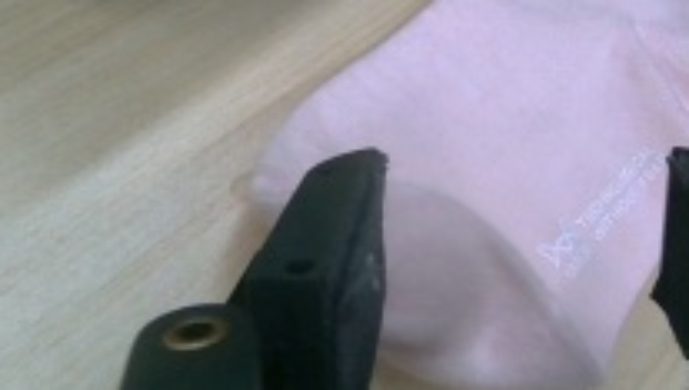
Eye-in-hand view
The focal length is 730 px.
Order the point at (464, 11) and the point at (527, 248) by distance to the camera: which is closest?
the point at (527, 248)
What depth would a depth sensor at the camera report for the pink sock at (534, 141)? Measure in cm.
16.1 centimetres
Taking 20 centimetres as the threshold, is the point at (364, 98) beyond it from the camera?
no
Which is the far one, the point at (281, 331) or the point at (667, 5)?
the point at (667, 5)
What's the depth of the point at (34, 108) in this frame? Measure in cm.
12.9 centimetres
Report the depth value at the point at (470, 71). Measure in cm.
16.3 centimetres
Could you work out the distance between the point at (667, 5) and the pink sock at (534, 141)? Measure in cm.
7.0 centimetres
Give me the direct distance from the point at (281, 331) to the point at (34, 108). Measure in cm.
7.8 centimetres
